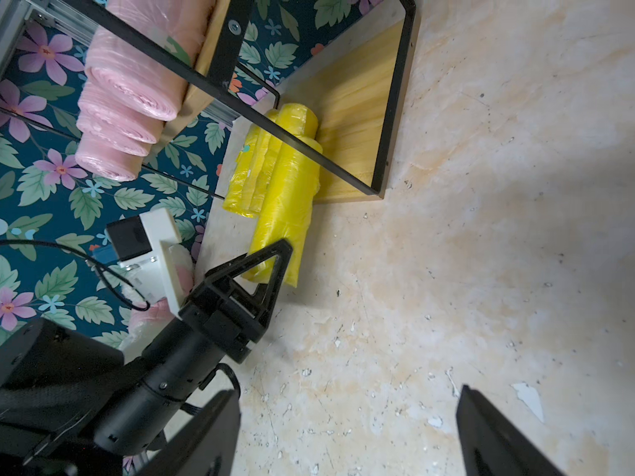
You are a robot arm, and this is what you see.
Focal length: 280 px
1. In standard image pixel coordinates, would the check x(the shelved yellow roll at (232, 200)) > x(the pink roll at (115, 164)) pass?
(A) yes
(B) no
(A) yes
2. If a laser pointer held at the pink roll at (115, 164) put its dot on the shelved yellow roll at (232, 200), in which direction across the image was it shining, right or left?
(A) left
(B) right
(B) right
